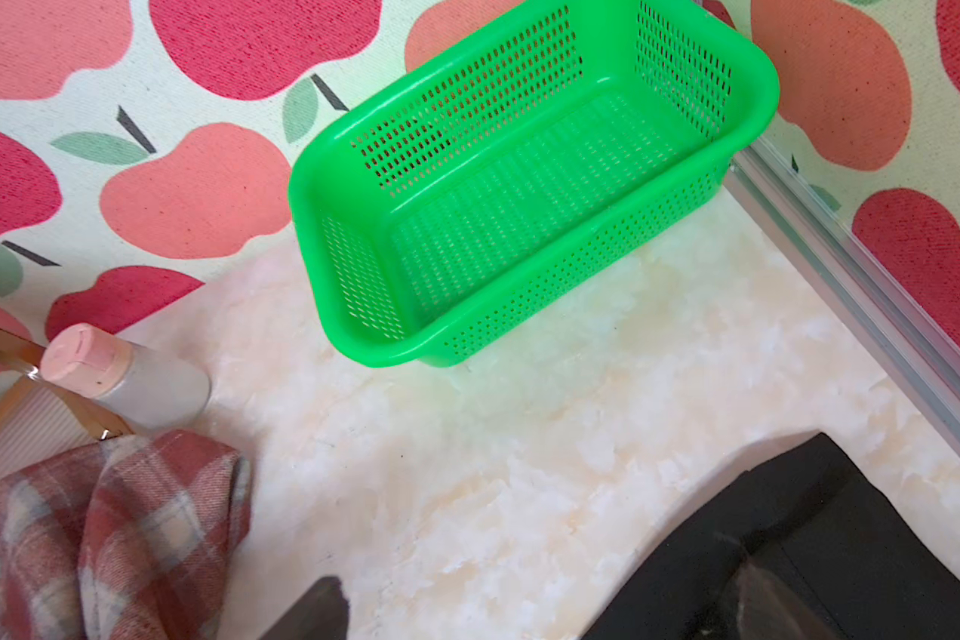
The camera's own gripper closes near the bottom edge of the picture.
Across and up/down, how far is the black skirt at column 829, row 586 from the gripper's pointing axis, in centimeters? right 15.6 centimeters and down 15.3 centimeters
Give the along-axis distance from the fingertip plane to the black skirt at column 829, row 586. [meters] about 0.122 meters
